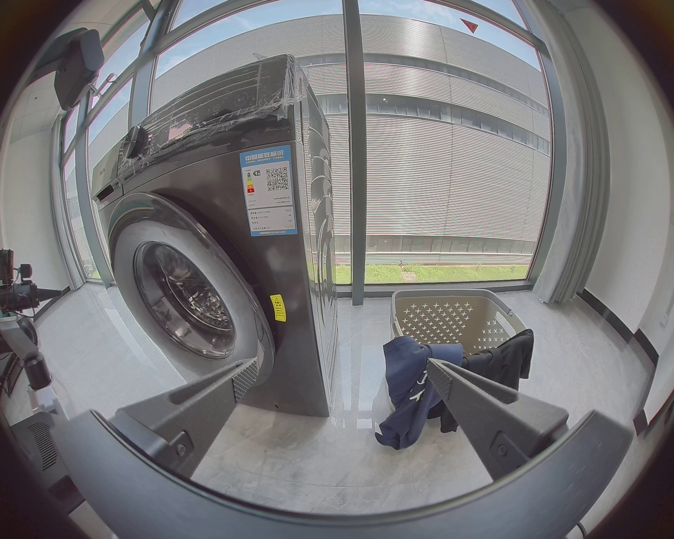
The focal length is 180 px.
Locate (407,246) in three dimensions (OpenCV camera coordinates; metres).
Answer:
(0.427, -0.141, 1.064)

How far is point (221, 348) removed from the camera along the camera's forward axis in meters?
0.382

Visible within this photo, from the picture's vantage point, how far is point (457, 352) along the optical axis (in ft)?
1.043

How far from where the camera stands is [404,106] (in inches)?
28.09

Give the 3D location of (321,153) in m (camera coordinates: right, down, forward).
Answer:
(-0.031, -0.231, 0.325)

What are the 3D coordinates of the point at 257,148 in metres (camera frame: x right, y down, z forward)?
(-0.094, -0.144, 0.182)

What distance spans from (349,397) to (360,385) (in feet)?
0.215

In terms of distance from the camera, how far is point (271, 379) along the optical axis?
396 mm

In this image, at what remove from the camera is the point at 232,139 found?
0.576 ft

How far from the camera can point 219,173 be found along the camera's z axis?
0.643ft

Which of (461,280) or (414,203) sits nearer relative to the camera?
(414,203)

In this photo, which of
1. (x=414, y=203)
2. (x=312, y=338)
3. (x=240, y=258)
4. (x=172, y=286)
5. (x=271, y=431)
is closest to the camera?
(x=240, y=258)

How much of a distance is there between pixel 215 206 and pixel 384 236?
3.107 feet

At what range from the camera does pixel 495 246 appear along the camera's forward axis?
1.026 m

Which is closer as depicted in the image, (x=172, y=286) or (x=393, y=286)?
(x=172, y=286)

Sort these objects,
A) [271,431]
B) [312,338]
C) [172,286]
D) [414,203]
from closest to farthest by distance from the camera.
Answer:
[312,338], [172,286], [271,431], [414,203]

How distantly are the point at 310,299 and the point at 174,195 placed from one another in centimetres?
27.2

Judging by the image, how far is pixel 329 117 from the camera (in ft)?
2.370

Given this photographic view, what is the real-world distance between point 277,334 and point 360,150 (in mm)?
775

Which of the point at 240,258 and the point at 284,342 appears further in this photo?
the point at 284,342

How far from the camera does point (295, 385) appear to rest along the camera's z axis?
1.301ft

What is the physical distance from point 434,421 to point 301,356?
519 mm

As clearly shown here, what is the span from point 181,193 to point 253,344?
0.914 feet
